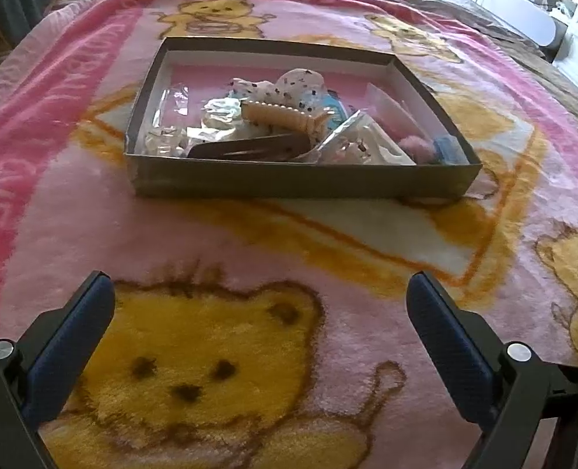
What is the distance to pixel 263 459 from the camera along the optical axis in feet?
0.52

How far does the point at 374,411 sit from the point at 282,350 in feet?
0.21

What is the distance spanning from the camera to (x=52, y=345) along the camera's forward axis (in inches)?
2.82

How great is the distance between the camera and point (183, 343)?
0.623 feet

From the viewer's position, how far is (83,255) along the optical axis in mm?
213

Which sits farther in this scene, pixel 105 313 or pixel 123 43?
pixel 123 43

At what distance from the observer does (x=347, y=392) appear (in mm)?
185

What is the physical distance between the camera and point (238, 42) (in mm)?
383

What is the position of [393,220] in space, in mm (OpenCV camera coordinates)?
(85, -10, 284)

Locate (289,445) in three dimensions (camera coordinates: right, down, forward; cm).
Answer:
(0.3, 11.1, 16.5)

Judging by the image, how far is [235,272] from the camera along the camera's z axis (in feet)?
0.75

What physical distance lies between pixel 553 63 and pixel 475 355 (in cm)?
198.0

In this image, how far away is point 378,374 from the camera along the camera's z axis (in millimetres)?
194

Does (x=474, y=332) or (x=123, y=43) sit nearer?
(x=474, y=332)

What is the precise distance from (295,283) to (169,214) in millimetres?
102

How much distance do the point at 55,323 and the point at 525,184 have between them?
44.8 cm

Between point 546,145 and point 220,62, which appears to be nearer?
point 220,62

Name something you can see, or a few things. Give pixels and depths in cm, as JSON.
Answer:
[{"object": "brown snap clip", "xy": [254, 148], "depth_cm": 26.6}, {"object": "shallow brown cardboard box", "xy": [306, 180], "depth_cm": 26.5}, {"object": "pink bear-print blanket", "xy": [201, 273], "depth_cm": 22.2}]
